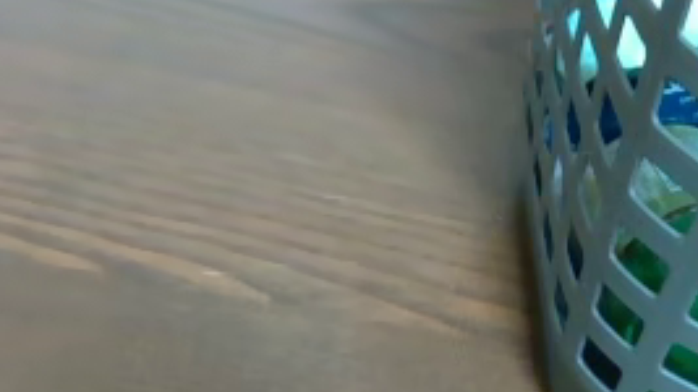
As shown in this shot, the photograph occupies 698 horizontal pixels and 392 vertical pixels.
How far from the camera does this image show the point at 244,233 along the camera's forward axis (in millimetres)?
350

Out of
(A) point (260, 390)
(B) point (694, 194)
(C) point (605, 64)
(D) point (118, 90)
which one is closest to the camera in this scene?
(B) point (694, 194)

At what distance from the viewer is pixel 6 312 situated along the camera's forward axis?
30.2 centimetres

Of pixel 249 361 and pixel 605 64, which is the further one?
pixel 249 361

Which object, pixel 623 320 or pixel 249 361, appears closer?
pixel 623 320

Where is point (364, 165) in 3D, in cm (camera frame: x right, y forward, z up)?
(0.9, 39.8, 1.3)

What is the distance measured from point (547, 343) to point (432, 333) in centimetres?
4.4

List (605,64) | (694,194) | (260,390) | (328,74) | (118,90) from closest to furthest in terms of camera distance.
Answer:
(694,194) → (605,64) → (260,390) → (118,90) → (328,74)

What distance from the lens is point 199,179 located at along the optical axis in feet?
1.225

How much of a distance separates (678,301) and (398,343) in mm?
127

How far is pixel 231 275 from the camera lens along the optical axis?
0.330 meters

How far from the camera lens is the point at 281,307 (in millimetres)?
321

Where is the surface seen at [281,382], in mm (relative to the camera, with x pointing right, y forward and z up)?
(-22, 293, -64)

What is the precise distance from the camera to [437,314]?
1.078 feet

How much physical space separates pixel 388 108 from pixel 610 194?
225 mm

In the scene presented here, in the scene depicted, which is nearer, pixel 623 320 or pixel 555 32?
pixel 623 320

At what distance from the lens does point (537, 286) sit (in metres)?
0.327

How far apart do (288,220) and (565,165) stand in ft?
0.414

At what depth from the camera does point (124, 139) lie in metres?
0.387

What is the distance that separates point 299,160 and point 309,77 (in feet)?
0.243

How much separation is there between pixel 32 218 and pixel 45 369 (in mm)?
76

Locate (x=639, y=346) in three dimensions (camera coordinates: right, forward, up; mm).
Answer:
(81, 226, -42)

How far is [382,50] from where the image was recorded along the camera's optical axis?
485 millimetres
